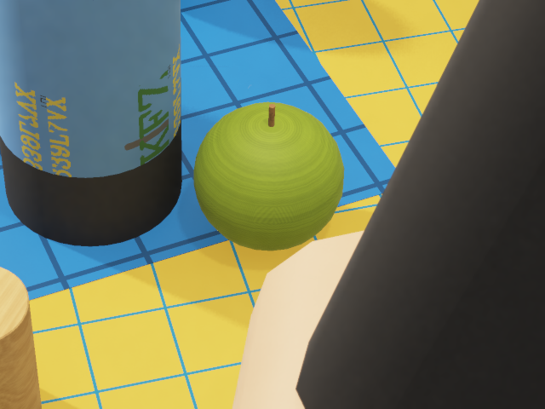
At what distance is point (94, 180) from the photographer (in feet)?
2.024

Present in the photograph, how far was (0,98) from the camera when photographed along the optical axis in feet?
1.998

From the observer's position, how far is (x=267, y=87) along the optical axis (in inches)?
28.30

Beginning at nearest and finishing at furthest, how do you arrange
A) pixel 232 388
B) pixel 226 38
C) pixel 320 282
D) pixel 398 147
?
pixel 320 282 → pixel 232 388 → pixel 398 147 → pixel 226 38

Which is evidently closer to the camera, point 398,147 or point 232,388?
point 232,388

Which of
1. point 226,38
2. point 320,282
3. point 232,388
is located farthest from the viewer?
point 226,38

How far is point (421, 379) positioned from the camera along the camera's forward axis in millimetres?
286

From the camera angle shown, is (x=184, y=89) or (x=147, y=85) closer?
(x=147, y=85)

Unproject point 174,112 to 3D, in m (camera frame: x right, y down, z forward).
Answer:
(-0.040, -0.037, 0.624)

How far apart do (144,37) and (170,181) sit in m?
0.088

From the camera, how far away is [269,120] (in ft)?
2.011

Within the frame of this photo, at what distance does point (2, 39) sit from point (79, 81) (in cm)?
3.3

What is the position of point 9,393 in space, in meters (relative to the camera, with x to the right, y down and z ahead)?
(-0.093, 0.067, 0.550)

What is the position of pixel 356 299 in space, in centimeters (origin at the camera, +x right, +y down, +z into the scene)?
(1.6, 1.8, 29.8)

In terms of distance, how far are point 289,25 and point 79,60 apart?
199mm

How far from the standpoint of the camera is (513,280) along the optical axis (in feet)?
0.860

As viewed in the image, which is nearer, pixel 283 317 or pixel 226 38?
pixel 283 317

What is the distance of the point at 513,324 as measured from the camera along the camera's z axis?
0.879 ft

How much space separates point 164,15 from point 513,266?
342 millimetres

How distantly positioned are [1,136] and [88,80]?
68mm

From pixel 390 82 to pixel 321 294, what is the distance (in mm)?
390

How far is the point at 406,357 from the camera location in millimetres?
286

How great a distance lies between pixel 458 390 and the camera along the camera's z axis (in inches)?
11.17
